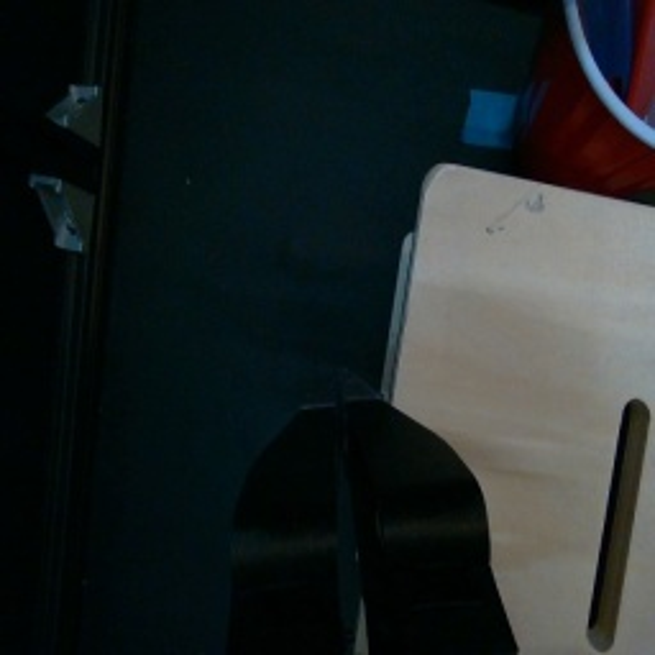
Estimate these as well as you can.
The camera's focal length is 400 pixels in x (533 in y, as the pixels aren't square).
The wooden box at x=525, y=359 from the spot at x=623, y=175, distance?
Roughly 7.2 centimetres.
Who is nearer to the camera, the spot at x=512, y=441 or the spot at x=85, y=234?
It looks like the spot at x=512, y=441 is nearer.
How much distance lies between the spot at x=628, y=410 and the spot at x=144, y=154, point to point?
Somewhere around 27.7 centimetres.
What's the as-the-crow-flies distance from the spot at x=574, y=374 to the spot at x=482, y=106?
Best guess: 15.6 centimetres.
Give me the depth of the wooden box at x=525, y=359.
About 12.9 centimetres.
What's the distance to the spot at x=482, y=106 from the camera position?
About 23.7 centimetres.
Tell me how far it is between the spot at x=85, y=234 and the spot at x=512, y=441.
Looks like 25.3 centimetres.
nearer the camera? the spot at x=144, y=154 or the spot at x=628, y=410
The spot at x=628, y=410 sits closer.
